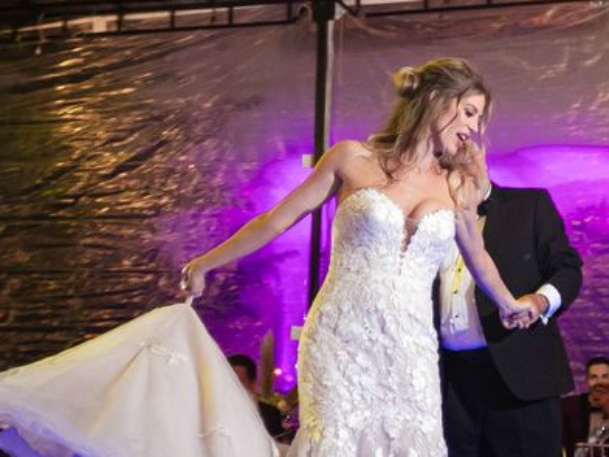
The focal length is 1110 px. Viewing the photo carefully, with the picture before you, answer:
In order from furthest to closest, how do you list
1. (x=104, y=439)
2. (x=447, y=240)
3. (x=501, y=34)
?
(x=501, y=34) → (x=447, y=240) → (x=104, y=439)

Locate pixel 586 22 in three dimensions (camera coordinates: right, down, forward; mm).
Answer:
(1951, -1428, 7604)

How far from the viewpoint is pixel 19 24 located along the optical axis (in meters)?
9.12

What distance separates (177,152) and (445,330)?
501cm

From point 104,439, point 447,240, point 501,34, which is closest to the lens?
point 104,439

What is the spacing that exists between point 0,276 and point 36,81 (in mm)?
1578

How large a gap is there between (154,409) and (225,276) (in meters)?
5.31

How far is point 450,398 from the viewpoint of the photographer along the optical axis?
3819 mm

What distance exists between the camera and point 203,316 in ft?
27.4

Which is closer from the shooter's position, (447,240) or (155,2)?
(447,240)

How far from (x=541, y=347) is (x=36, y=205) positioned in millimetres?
5857

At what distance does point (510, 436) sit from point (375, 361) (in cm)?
75

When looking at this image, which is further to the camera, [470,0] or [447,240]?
[470,0]

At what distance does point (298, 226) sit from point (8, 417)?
539 centimetres

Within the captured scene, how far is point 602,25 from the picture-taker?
7.57 meters

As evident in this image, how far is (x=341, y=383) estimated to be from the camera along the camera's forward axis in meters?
3.21

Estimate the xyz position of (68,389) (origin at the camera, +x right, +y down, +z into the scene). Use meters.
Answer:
(-0.62, 0.42, 2.98)

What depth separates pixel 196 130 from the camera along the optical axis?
851cm

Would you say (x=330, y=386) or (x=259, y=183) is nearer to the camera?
(x=330, y=386)

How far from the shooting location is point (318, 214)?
300 inches

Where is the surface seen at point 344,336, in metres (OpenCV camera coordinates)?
(0.12, 0.32, 3.25)

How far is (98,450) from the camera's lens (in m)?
2.81

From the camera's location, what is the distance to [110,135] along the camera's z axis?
8.72 metres
